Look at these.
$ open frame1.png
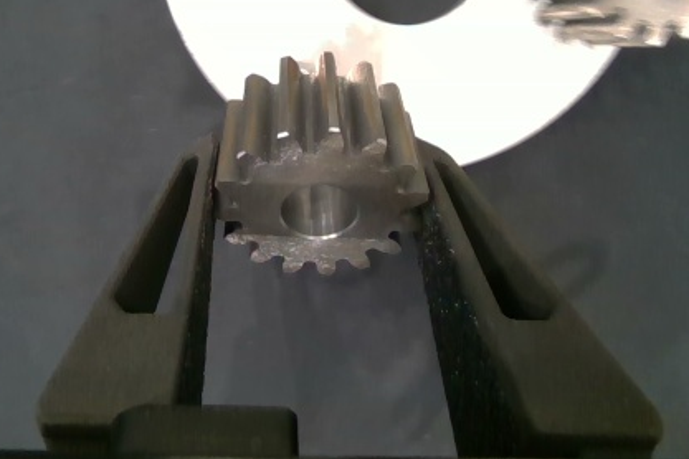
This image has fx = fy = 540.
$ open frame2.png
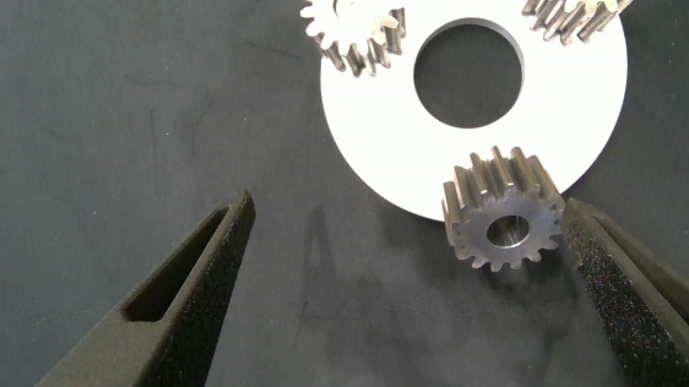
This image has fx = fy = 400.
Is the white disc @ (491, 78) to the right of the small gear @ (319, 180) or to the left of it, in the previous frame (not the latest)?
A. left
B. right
B
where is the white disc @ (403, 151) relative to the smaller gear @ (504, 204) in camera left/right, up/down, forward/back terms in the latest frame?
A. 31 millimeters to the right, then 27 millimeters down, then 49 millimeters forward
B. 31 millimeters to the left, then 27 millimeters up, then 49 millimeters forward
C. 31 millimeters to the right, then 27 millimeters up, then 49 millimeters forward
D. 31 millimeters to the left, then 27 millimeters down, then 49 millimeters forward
B
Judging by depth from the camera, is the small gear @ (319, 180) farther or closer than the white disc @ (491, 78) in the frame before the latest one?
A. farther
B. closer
B
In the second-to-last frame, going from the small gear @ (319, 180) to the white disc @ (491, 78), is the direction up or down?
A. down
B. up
B
